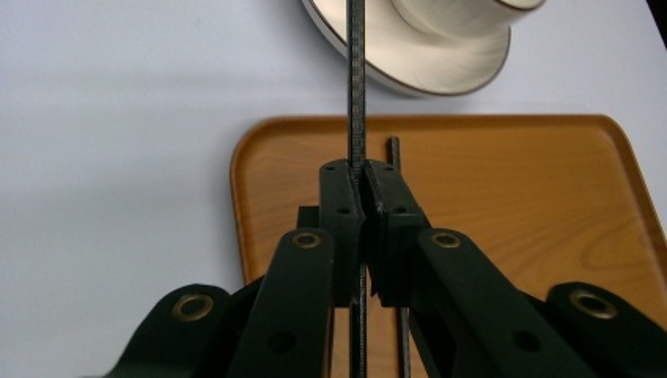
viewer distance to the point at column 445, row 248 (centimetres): 7
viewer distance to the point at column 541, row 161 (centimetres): 28
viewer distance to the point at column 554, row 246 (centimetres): 26
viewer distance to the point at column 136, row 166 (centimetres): 16
